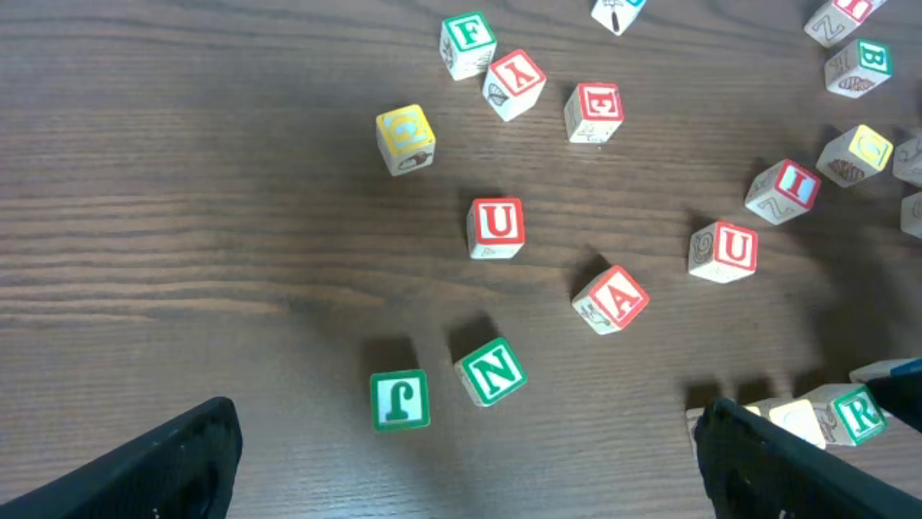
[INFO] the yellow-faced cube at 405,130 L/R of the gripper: left
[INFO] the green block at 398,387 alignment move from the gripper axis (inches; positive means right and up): [-1.4, -4.0]
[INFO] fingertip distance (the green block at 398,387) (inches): 6.5
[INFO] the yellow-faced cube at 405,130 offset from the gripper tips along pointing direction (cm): 23.1
